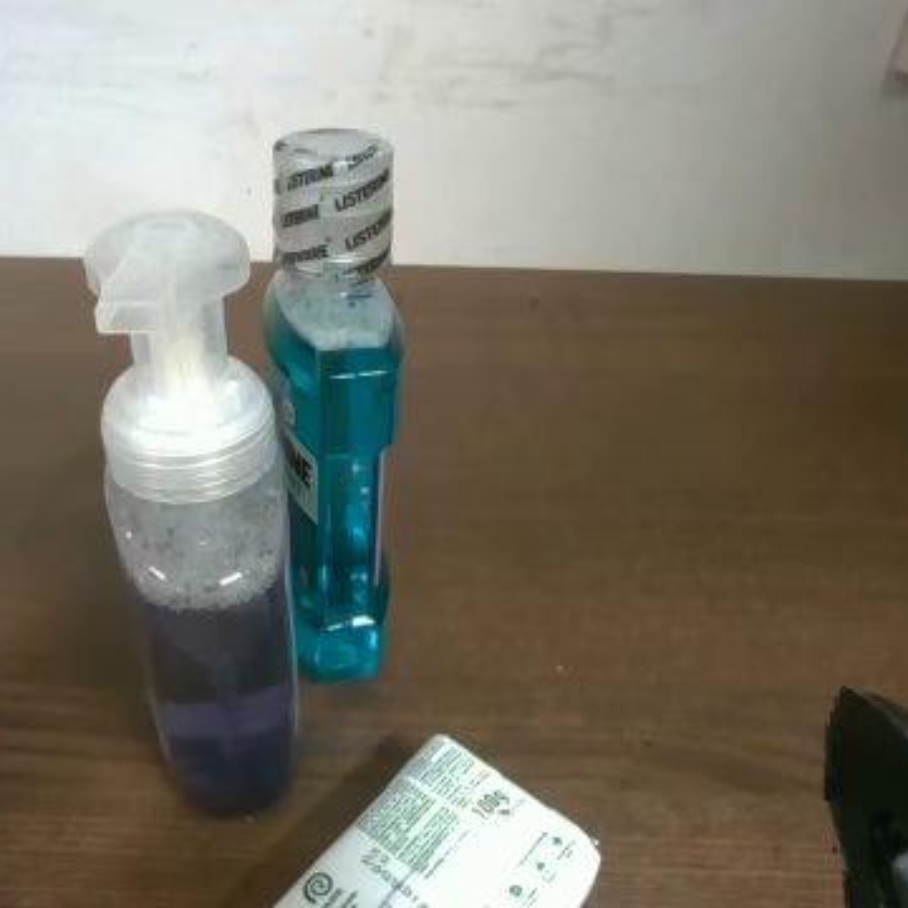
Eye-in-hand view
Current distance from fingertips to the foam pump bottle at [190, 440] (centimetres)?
The gap is 10.3 centimetres.
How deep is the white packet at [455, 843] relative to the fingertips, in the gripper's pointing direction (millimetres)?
Roughly 75 millimetres.
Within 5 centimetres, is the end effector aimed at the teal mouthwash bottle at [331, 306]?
yes
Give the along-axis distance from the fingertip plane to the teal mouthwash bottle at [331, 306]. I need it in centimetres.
The teal mouthwash bottle at [331, 306] is 13.9 centimetres ahead.
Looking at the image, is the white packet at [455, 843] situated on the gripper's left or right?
Right!
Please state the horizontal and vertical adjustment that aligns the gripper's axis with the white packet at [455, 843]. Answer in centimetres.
To center the white packet at [455, 843] on the tool axis, the gripper moves 2.1 centimetres to the right and 10.5 centimetres down.
